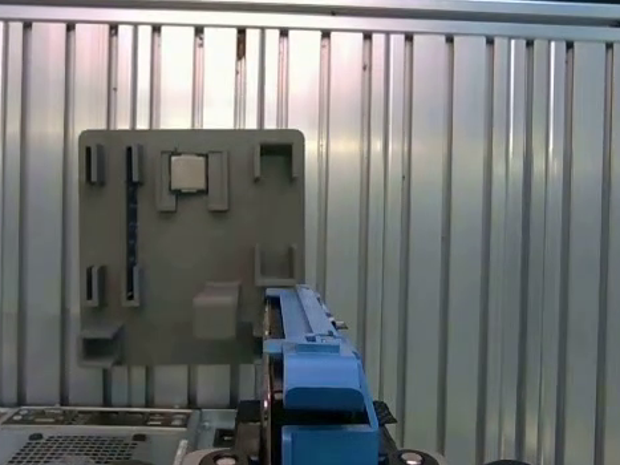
[INFO] farther from viewpoint pixel (137, 154) vs pixel (596, 322): pixel (596, 322)
[INFO] the square chip near (186, 172) distance from viewpoint: 470 millimetres
[INFO] pixel (511, 397) depth (from camera): 524 millimetres
[INFO] pixel (466, 307) z distance from camera: 518 millimetres
[INFO] pixel (36, 214) distance to camera: 472 millimetres
